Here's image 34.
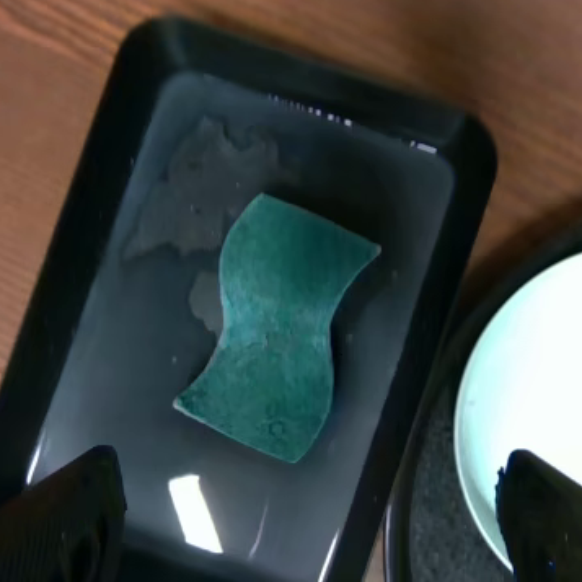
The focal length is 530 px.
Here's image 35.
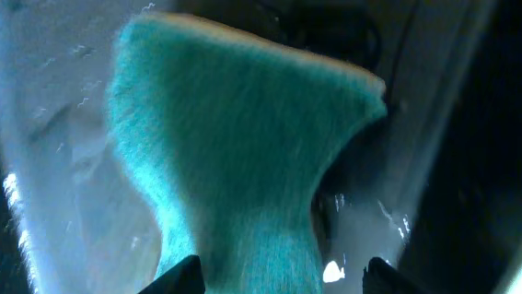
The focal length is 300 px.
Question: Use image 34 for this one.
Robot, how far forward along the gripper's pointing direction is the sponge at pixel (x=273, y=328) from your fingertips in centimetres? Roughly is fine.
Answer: 15 cm

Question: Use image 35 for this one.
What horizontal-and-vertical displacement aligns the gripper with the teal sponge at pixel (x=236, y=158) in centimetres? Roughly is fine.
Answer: left: 1 cm, up: 4 cm

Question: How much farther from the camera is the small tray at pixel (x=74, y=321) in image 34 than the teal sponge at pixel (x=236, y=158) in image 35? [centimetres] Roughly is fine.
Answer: 20 cm

